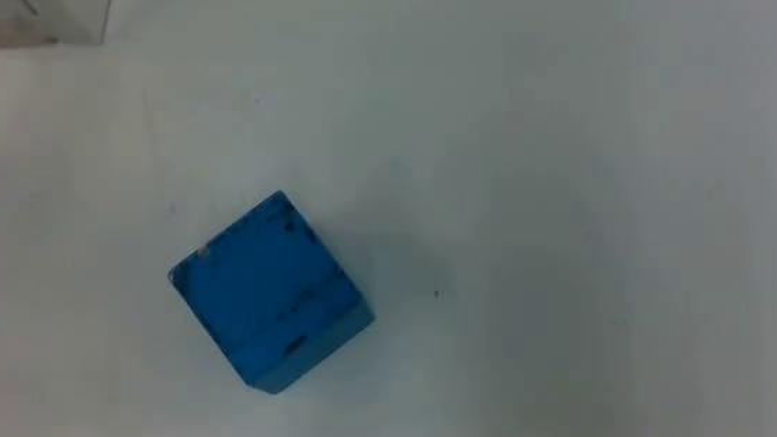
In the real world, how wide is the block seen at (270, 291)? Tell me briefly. About 1.9 in across.
